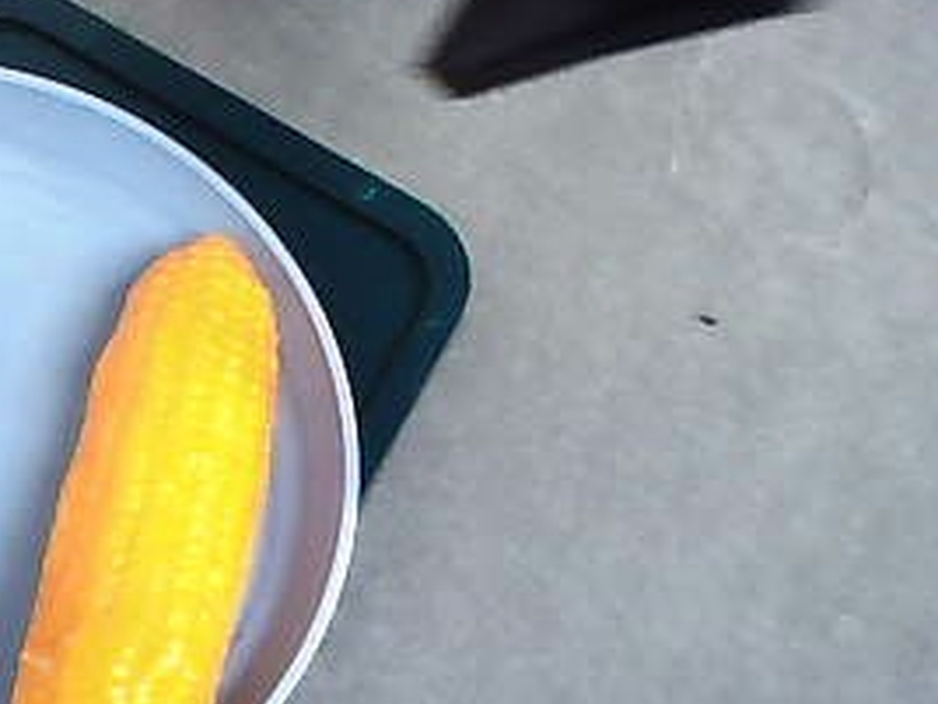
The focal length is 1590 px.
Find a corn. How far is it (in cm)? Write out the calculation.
Location: (152, 513)
Edges: (60, 487), (259, 541)
Span in the image = √((259 - 60)² + (541 - 487)²) = 206 px
Physical span ≈ 4.8 cm
Depth = focal length × physical span / span in the image = 1590 × 4.8 / 206 = 37.0 cm
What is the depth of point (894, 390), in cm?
46.0
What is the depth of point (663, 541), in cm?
43.1
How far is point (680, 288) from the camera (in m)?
0.456
